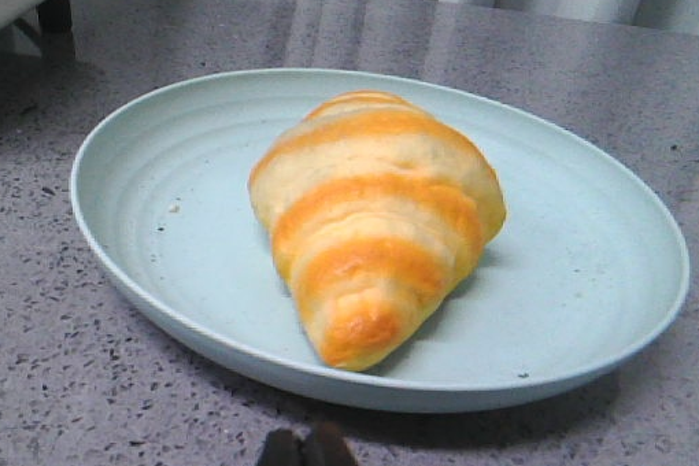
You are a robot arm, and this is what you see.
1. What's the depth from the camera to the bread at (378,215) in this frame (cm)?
Roughly 19.0 centimetres.
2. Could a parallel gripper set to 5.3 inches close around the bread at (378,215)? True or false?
True
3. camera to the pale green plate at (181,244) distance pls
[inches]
It's roughly 9.1 inches from the lens.
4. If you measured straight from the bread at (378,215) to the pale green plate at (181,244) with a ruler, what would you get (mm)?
approx 76 millimetres
